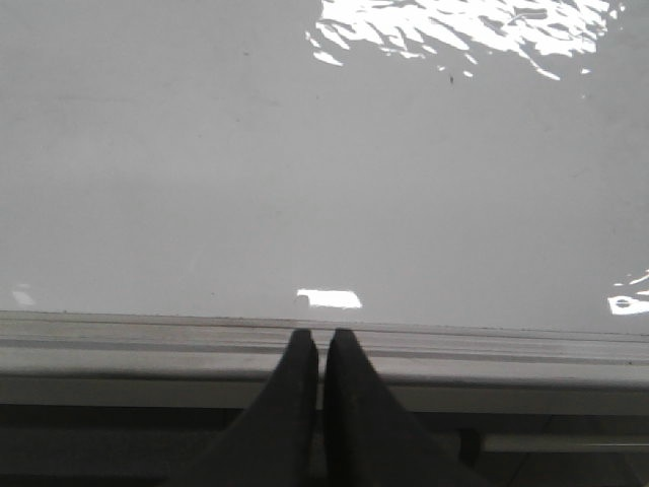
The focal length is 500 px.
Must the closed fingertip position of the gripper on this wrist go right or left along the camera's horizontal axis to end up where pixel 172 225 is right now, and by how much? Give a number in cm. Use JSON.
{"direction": "left", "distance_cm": 5.2}

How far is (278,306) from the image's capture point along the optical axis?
0.575 ft

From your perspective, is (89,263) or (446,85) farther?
(446,85)

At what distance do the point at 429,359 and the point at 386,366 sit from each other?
1.6 centimetres

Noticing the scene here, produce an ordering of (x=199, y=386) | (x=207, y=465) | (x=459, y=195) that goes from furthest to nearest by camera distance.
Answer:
1. (x=459, y=195)
2. (x=199, y=386)
3. (x=207, y=465)

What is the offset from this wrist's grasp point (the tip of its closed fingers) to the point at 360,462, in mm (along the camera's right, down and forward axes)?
(5, -2, -51)

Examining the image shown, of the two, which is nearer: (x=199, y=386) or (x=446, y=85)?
(x=199, y=386)

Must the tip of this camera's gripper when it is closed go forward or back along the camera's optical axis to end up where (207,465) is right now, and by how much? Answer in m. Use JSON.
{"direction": "back", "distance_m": 0.052}

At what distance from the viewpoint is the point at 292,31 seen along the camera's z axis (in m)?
0.18

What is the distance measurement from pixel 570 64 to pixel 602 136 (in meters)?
0.03

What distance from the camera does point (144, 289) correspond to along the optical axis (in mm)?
170

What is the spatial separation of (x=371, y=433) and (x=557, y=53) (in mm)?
177

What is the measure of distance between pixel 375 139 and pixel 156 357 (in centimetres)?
10.7

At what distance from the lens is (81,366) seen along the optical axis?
0.16 meters

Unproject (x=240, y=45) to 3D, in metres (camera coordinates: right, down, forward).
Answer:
(-0.030, -0.064, 0.180)

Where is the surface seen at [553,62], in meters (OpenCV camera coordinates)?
(0.088, -0.062, 0.195)

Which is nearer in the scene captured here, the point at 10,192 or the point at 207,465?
the point at 207,465

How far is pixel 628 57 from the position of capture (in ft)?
0.65

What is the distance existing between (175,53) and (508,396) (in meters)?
0.17

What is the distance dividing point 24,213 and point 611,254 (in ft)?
0.69

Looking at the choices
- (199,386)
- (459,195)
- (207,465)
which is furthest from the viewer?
(459,195)

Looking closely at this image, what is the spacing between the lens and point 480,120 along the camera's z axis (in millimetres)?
190

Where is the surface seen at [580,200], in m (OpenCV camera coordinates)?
(0.097, -0.009, 0.192)

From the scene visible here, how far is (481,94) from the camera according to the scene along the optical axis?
0.19 meters

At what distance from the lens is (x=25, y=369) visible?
15.7 centimetres

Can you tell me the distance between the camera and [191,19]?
0.586 ft

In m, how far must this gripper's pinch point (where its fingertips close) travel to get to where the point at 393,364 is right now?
0.06
